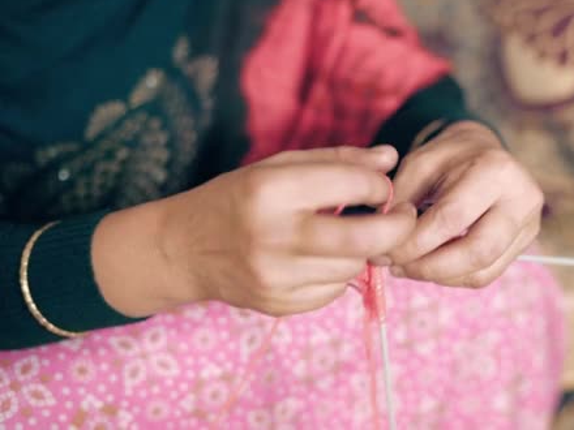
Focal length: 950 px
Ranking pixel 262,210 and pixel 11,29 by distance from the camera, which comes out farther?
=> Pixel 11,29.
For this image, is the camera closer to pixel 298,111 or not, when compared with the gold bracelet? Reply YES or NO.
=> NO.
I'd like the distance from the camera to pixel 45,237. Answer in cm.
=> Approximately 44.9 cm.
